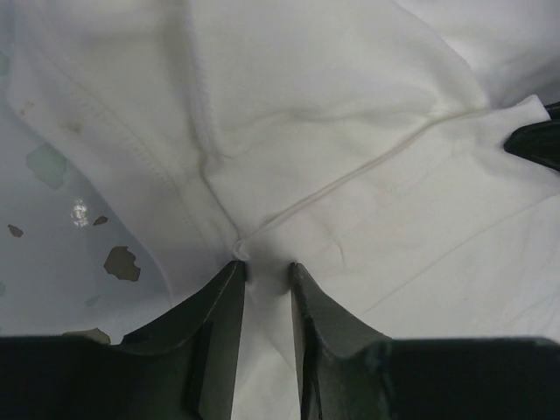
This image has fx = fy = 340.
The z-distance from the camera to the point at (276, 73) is 0.112 metres.
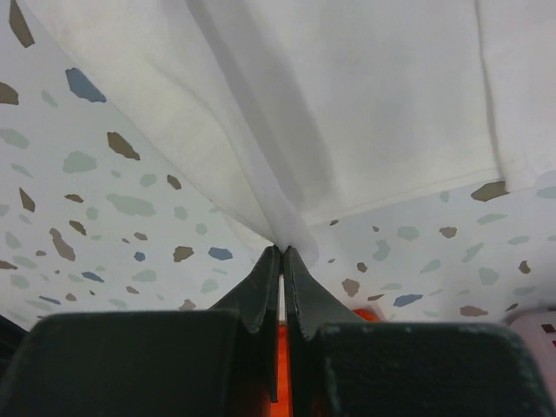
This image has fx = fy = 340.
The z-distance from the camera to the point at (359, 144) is 0.168 metres.
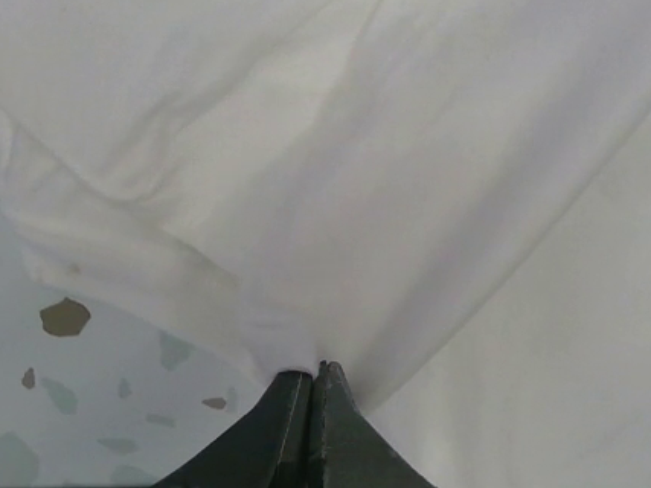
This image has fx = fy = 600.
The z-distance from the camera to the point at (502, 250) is 0.192 metres.
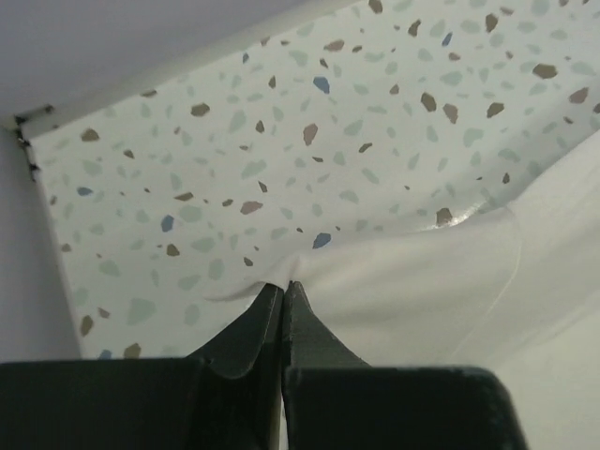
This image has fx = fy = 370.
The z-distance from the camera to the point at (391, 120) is 0.343 metres.
